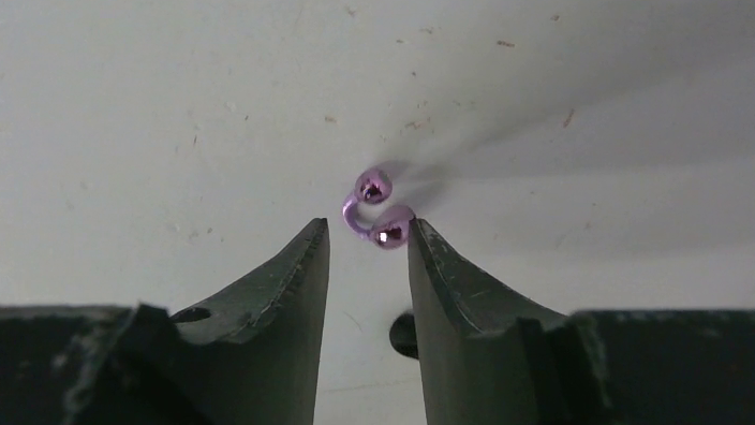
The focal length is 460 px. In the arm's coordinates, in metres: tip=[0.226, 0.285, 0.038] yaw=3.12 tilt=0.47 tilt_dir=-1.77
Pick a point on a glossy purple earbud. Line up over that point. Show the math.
Glossy purple earbud: at (389, 232)
Going straight down, the gripper lands at: (363, 198)
Offset right in the picture ≈ 0.010 m
Offset up in the picture ≈ -0.015 m
Picture right, in the arm's axes = (cos(yaw), sin(yaw)) = (cos(3.12), sin(3.12)) = (-1.000, 0.022)
Picture up, in the arm's axes = (-sin(yaw), cos(yaw)) = (-0.022, -1.000)
Move = offset right × picture right + offset up × picture up = 0.010 × (-1.000, 0.022) + (-0.015) × (-0.022, -1.000) = (-0.010, 0.015) m
New position = tip + move = (0.226, 0.285) + (-0.010, 0.015) = (0.216, 0.300) m
Length of the move = √((-0.010)² + 0.015²) = 0.018 m
Lined up to begin with (within 0.02 m)? 0.018 < 0.02, so yes
